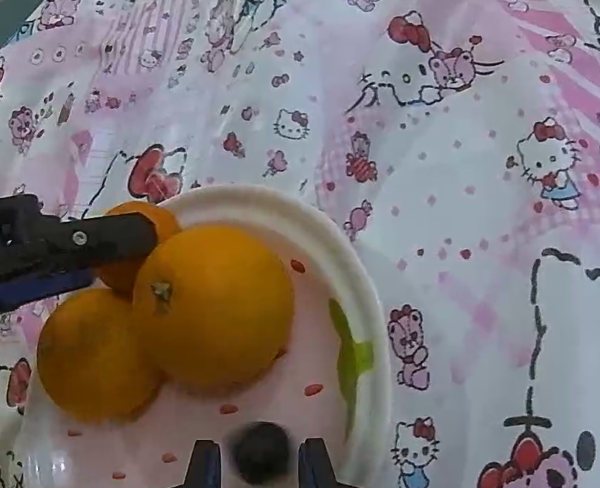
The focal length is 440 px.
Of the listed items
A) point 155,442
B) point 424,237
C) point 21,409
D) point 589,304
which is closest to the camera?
point 589,304

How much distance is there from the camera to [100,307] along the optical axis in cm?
17.7

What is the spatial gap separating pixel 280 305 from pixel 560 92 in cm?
14.0

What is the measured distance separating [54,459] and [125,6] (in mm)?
405

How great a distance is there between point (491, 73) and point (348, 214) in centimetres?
9.2

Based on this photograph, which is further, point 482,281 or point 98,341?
point 98,341

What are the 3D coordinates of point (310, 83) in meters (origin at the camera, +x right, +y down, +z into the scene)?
(0.007, -0.084, 0.220)

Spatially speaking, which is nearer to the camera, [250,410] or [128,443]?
[250,410]

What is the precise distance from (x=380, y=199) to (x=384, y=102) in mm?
50

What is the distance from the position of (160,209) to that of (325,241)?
0.271 feet

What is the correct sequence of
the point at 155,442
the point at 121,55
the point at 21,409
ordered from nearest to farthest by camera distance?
the point at 155,442, the point at 21,409, the point at 121,55

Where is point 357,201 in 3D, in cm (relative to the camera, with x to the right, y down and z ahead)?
(2.4, -1.8, 18.0)

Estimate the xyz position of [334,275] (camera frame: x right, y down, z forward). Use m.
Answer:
(0.012, 0.011, 0.157)

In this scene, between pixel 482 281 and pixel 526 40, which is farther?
pixel 526 40

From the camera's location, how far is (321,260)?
0.163 m

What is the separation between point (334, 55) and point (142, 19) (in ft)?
0.749

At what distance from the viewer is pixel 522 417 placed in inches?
4.17

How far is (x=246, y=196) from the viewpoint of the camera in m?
0.190

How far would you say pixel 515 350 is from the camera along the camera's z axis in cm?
11.8

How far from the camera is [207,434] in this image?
0.564 ft

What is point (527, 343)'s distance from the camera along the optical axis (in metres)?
0.116

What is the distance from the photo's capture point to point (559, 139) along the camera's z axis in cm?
13.8

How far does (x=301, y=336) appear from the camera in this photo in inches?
6.63
